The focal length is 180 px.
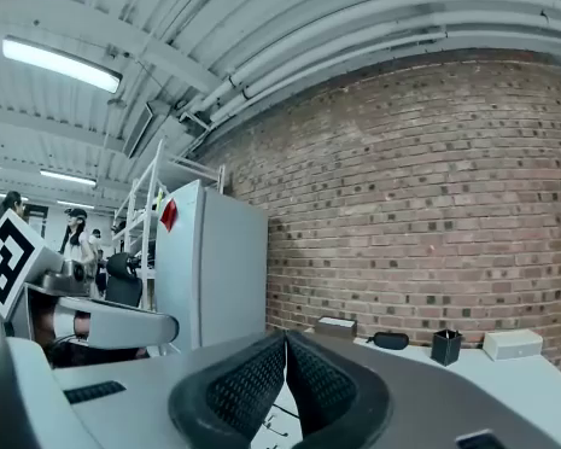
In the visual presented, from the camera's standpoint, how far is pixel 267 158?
1.417 metres

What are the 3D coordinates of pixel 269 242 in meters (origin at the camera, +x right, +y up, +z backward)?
(-0.076, -0.122, -1.268)

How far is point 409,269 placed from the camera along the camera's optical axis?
0.749m

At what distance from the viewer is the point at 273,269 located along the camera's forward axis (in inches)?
47.78

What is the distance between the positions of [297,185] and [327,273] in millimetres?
605

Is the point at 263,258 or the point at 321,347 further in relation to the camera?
the point at 263,258

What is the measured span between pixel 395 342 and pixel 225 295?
85.1cm

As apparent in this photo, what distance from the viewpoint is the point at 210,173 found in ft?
5.063

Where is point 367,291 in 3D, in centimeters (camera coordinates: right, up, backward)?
(45.1, -34.3, -84.7)

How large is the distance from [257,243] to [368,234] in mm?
645

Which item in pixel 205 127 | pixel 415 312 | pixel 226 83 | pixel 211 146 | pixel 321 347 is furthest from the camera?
pixel 211 146

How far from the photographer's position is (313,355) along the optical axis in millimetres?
83

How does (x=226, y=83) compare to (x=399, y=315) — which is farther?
(x=226, y=83)

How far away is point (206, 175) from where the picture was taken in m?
1.511

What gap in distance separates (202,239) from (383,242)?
885mm

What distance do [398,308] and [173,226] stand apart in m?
1.224

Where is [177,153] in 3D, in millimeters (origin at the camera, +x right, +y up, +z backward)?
(-1320, 928, -2134)

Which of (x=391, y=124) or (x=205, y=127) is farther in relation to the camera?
(x=205, y=127)

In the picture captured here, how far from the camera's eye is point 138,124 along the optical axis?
1641mm

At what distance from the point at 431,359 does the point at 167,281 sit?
51.85 inches

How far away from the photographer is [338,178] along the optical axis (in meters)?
1.049

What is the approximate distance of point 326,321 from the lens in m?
0.853

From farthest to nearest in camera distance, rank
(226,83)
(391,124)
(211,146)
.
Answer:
(211,146) > (226,83) > (391,124)
